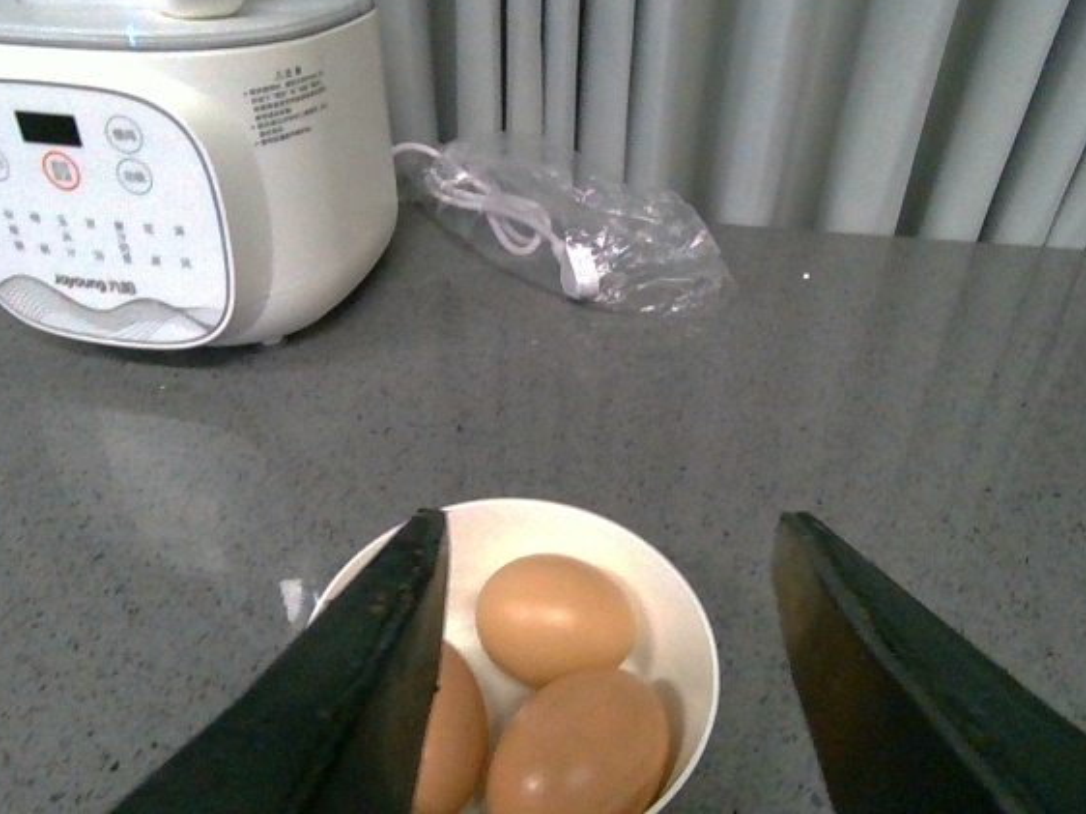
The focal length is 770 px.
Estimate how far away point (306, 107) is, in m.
0.373
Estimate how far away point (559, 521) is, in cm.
26.5
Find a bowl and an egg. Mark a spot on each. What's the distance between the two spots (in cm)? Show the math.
Bowl: at (493, 532), depth ≈ 26.8 cm
Egg: at (555, 615), depth ≈ 23.5 cm
Offset across the image ≈ 2.8 cm
Depth offset = 26.8 - 23.5 = 3.3 cm
Total distance = sqrt(offset across the image^2 + depth offset^2) = sqrt(2.8^2 + 3.3^2) = 4.3 cm
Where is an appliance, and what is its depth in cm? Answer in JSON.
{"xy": [155, 118], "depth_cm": 32.9}
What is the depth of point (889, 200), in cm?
59.9
